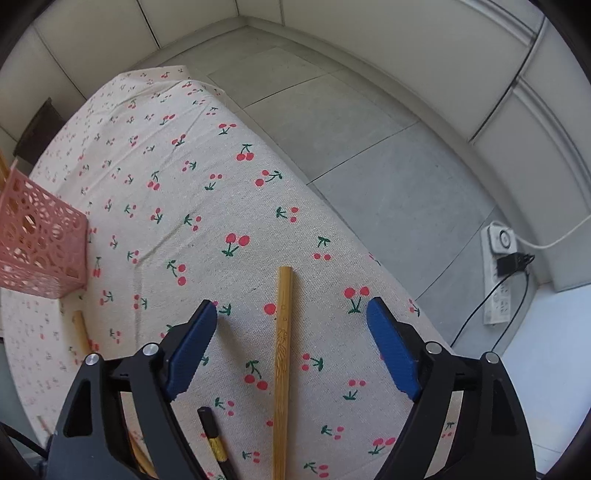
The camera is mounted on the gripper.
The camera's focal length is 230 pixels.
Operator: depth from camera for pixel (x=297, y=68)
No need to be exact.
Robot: about 56 centimeters
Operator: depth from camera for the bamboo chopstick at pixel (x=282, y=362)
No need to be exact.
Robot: about 11 centimeters
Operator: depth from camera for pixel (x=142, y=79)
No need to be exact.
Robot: about 23 centimeters
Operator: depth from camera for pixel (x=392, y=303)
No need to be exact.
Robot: about 11 centimeters
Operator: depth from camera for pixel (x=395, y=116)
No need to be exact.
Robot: about 48 centimeters
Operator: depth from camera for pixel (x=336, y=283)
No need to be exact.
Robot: about 12 centimeters
